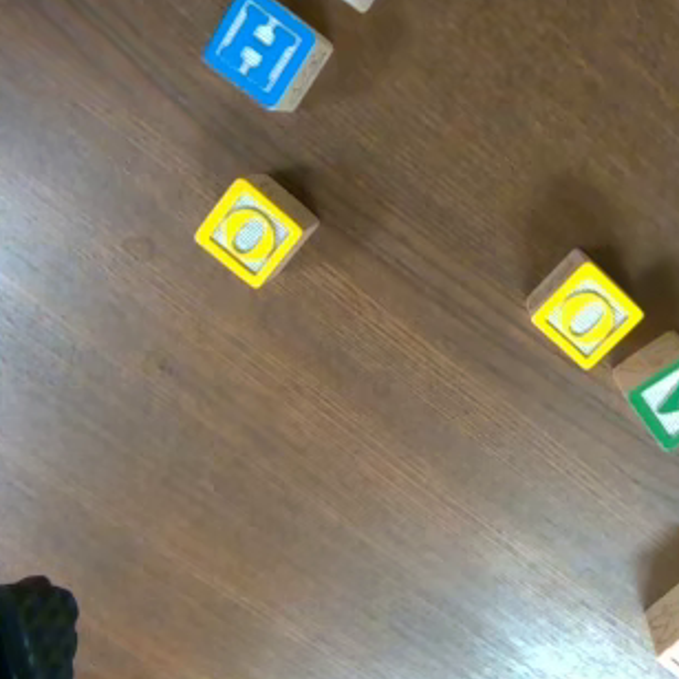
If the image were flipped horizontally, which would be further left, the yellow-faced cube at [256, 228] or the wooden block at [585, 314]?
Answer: The wooden block
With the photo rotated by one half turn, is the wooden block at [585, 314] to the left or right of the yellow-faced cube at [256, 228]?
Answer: Left
